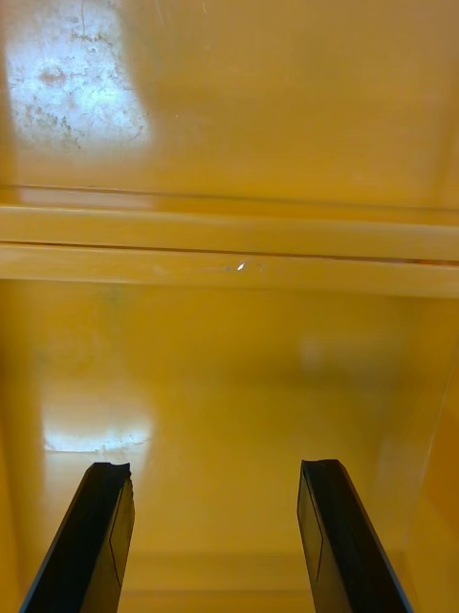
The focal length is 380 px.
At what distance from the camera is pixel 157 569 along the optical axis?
0.291 metres

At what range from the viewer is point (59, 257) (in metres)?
0.155

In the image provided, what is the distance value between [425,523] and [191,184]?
0.295 meters

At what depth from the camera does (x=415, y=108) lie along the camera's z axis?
0.203 metres

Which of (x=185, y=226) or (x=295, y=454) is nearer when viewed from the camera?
(x=185, y=226)

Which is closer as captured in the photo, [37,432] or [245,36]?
[245,36]

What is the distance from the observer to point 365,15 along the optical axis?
0.619ft

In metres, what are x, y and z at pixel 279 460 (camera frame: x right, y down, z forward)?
(0.042, 0.116, 0.267)

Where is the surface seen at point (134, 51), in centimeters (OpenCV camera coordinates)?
(-4.4, -12.5, 18.9)

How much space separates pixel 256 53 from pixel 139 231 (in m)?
0.118

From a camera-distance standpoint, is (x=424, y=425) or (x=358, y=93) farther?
(x=424, y=425)

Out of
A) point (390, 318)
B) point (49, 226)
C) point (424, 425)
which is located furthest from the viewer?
point (424, 425)

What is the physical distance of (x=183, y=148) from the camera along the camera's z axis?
203 mm

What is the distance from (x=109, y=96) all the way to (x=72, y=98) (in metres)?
0.019

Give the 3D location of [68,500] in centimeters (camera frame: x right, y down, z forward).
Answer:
(-11.0, 14.7, 27.0)

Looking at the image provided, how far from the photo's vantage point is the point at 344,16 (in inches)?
7.41

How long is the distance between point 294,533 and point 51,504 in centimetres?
18.3

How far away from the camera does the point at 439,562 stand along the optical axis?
264 mm

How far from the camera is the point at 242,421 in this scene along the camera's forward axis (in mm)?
256

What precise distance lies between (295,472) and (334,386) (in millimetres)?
73

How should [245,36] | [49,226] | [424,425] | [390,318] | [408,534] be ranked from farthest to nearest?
[408,534], [424,425], [390,318], [245,36], [49,226]

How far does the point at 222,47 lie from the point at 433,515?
1.097 ft

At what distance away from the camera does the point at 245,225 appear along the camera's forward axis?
0.507 ft
